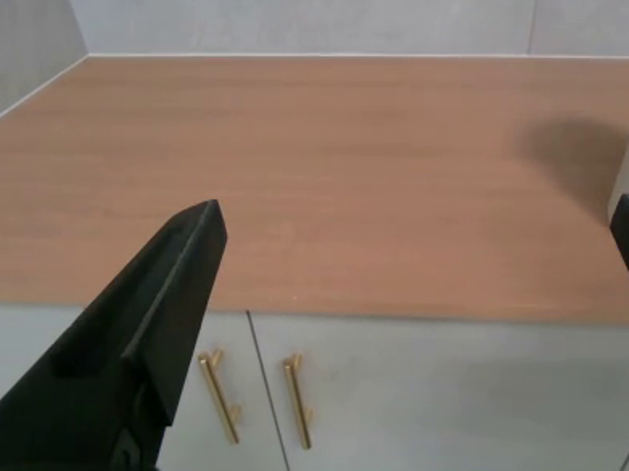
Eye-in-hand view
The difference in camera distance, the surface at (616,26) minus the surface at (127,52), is -19 cm.
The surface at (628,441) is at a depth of 53 cm.
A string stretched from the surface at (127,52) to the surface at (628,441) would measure 99 cm.
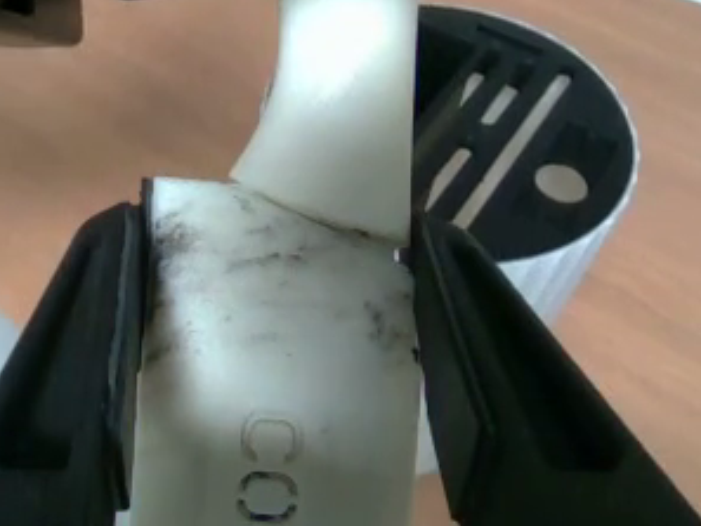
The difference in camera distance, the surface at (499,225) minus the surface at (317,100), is 14 cm.
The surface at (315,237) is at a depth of 13 cm.
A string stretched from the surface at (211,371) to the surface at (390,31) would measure 7 cm.
